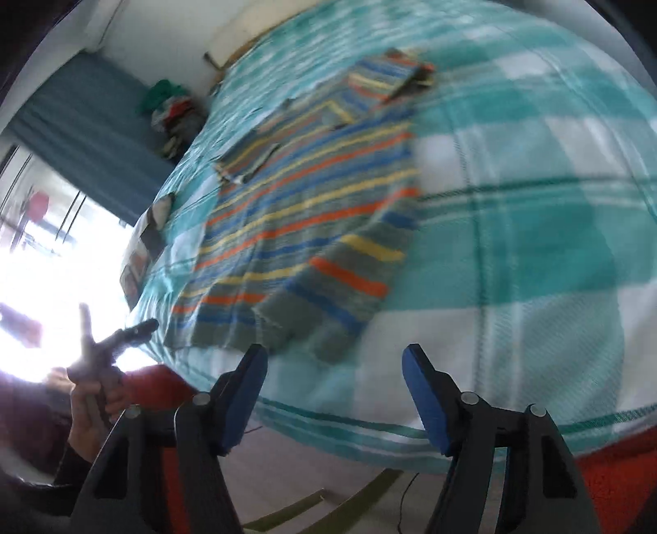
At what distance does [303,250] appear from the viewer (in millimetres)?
232

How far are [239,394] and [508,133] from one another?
0.870 feet

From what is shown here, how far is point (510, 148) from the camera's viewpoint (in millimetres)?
149

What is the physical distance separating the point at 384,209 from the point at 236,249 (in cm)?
20.3

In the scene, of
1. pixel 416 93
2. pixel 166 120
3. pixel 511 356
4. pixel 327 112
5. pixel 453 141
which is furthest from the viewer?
pixel 166 120

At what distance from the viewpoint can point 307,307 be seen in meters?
0.183

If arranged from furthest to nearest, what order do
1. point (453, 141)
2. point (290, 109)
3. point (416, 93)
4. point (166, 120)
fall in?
point (166, 120) → point (290, 109) → point (416, 93) → point (453, 141)

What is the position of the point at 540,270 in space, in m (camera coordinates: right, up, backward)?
(0.125, 0.007, -0.114)

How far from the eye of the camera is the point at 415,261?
0.167 m

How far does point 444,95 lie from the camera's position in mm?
214

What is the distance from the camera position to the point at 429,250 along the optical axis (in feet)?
0.539

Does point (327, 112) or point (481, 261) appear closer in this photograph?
point (481, 261)

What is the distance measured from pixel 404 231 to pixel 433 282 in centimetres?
4.4

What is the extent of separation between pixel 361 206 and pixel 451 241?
3.42 inches

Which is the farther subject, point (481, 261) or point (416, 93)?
point (416, 93)

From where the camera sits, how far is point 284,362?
194 mm

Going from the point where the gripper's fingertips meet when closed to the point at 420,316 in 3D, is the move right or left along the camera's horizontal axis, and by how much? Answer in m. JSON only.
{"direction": "right", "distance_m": 0.054}

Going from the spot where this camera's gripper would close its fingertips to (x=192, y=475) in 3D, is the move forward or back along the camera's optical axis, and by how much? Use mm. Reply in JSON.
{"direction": "back", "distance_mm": 88}

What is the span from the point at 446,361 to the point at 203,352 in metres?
0.262

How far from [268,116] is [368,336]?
0.556m

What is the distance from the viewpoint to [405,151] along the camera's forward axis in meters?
0.208

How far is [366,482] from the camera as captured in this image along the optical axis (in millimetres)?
511

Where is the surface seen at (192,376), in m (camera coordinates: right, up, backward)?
(-0.183, -0.124, -0.278)

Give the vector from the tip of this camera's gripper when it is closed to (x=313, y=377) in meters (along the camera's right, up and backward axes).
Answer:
(-0.014, -0.033, -0.045)

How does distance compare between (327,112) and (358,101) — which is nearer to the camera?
(358,101)

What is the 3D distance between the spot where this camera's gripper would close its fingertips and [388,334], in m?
0.044

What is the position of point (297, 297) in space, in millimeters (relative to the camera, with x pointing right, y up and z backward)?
(-25, -11, -186)
